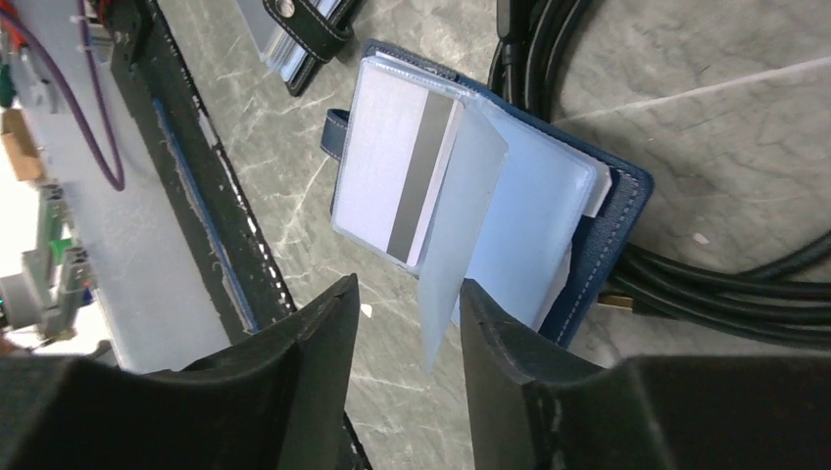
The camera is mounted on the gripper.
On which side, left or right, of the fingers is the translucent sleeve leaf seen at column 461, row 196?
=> right
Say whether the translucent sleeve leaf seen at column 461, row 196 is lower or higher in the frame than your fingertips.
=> Higher.
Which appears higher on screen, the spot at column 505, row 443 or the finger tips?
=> The finger tips.
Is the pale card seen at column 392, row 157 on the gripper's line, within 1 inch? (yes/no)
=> Yes.
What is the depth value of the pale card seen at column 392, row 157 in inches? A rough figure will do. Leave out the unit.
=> 8
